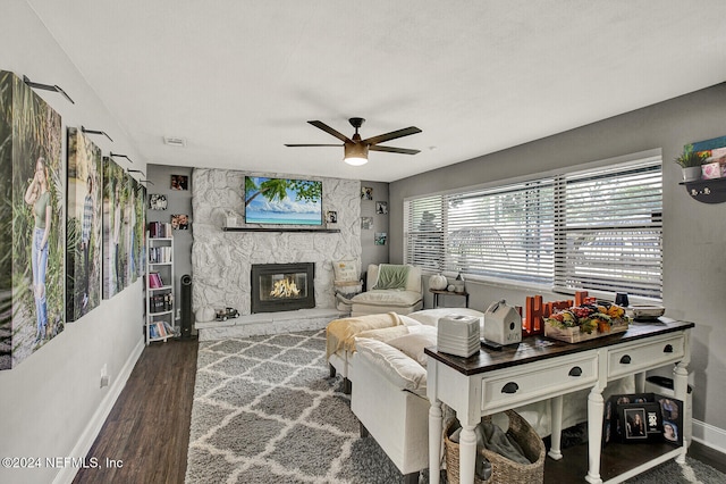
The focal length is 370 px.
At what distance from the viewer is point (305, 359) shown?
4.06m

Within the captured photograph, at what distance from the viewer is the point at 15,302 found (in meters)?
1.39

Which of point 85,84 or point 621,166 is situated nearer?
point 85,84

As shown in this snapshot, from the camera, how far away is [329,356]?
134 inches

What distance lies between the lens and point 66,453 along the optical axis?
207cm

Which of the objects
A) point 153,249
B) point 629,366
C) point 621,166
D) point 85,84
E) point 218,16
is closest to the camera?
point 218,16

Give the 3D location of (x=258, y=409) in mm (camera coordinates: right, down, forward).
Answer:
(-827, 1320, 2898)

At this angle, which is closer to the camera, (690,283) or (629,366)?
(629,366)

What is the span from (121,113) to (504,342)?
10.8 feet

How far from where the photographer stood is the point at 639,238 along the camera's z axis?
2947 millimetres

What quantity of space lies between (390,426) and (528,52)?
2.18 meters

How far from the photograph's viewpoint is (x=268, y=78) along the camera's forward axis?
2.37m

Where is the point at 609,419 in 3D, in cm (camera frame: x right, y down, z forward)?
(152, 109, 226)

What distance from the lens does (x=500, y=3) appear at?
1607mm

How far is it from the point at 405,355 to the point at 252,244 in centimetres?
395

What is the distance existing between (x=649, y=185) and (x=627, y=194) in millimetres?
168

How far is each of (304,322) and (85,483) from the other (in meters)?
3.39

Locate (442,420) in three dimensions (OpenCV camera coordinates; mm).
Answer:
(413, 922, 1897)

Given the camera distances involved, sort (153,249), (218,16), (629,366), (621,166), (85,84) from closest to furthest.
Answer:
(218,16)
(629,366)
(85,84)
(621,166)
(153,249)

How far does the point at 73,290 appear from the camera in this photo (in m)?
2.04

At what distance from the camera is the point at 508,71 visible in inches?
88.7

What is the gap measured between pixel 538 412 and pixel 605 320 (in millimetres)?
663

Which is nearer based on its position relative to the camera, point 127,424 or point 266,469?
point 266,469
